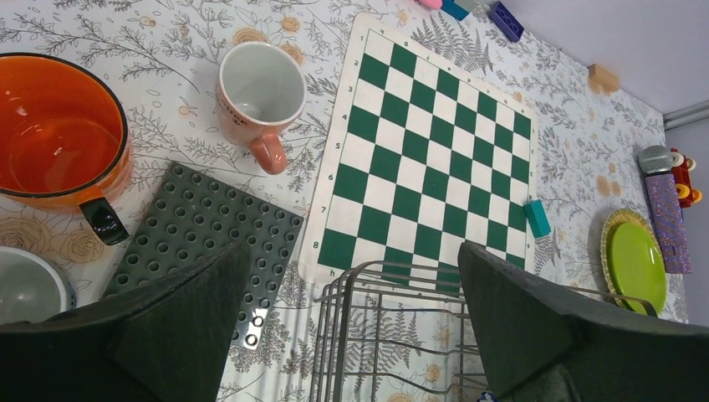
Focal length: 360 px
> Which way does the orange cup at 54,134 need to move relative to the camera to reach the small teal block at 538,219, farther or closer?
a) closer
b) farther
b) farther
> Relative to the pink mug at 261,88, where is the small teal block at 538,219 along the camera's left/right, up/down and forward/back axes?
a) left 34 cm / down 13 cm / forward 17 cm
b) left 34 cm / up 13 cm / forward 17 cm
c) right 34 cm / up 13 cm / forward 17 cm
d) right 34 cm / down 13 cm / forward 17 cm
d) right 34 cm / down 13 cm / forward 17 cm
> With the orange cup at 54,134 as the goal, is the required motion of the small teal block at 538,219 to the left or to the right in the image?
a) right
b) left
b) left
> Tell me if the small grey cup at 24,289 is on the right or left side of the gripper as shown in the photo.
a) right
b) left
b) left
